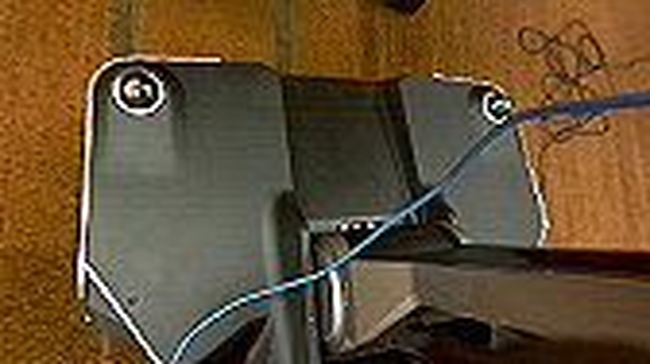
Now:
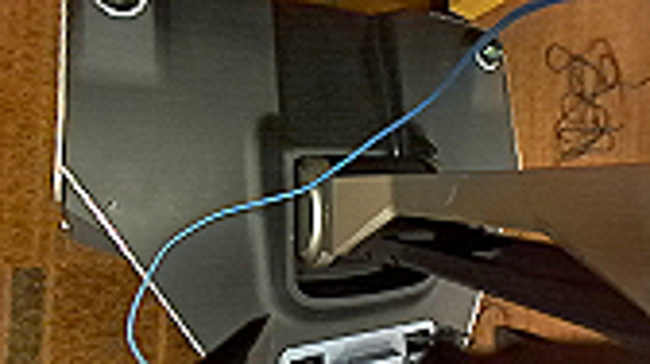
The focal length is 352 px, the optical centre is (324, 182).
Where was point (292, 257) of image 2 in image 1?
[315, 341]
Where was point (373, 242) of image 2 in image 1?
[397, 330]
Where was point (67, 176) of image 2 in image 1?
[90, 273]
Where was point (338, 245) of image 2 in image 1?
[361, 335]
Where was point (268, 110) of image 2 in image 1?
[283, 187]
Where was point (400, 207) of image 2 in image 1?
[423, 296]
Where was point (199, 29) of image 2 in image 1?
[213, 118]
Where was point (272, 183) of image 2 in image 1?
[291, 262]
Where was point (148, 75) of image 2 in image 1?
[166, 168]
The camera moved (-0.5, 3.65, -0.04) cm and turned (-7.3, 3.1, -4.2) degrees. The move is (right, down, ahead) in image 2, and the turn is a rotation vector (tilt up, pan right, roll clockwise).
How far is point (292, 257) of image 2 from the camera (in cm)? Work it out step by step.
In image 1: (315, 341)
Lens distortion: small
With the camera's turn undone = (315, 341) rotated by (7.3, -3.1, 4.2) degrees = (287, 288)
Shift in y = 288 - 257 = 31 px
Pixels from centre = 288 - 182 = 106 px
Depth = (focal length × move down - pixels from centre × move ahead) / shift = (352 × 3.65 - 106 × (-0.04)) / 31 = (1284.8 - (-4.24)) / 31 = 1289.04 / 31 = 41.6 cm
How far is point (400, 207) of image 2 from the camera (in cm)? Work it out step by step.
In image 1: (423, 296)
Lens distortion: small
With the camera's turn undone = (423, 296) rotated by (7.3, -3.1, 4.2) degrees = (393, 253)
Shift in y = 253 - 207 = 46 px
Pixels from centre = 253 - 182 = 71 px
Depth = (focal length × move down - pixels from centre × move ahead) / shift = (352 × 3.65 - 71 × (-0.04)) / 46 = (1284.8 - (-2.84)) / 46 = 1287.64 / 46 = 28.0 cm
